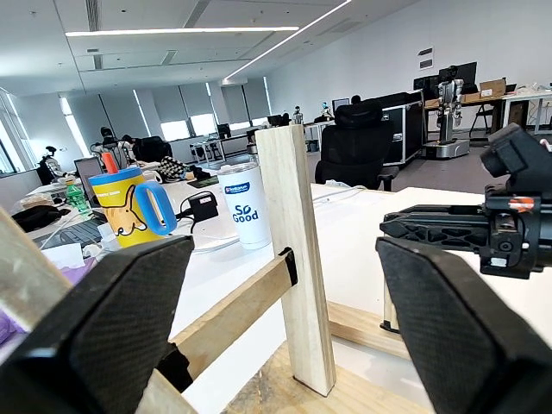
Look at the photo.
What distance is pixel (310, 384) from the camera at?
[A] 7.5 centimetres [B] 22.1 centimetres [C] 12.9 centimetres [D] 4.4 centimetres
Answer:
B
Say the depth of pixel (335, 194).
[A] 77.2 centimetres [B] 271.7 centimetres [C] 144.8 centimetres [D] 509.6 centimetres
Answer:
A
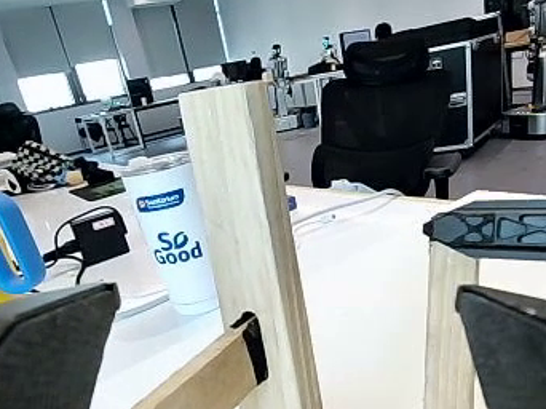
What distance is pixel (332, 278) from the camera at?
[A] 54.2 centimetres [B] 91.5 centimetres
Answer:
A
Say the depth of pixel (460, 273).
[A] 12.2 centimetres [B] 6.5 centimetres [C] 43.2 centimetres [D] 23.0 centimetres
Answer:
D
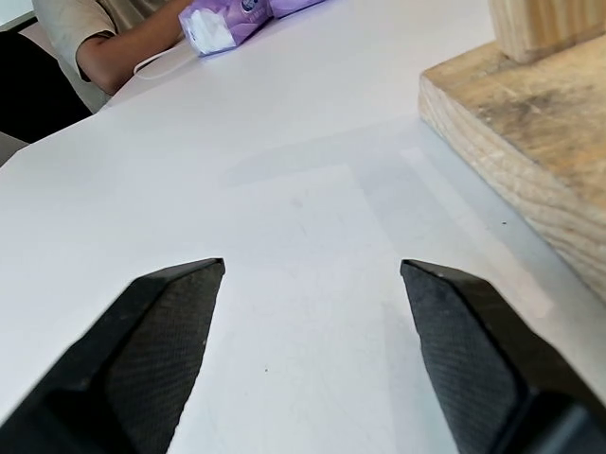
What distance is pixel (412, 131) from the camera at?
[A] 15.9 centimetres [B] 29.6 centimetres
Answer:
A
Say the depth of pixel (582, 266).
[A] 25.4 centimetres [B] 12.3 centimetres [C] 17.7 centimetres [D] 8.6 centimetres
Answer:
D
